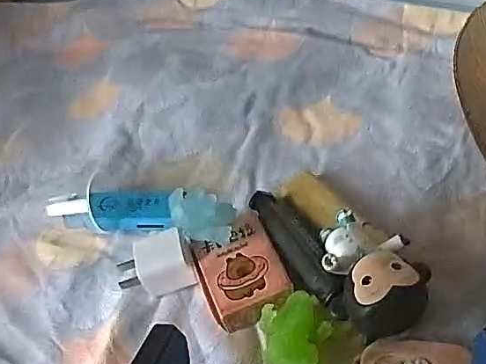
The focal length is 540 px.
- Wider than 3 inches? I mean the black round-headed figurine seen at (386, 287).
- No.
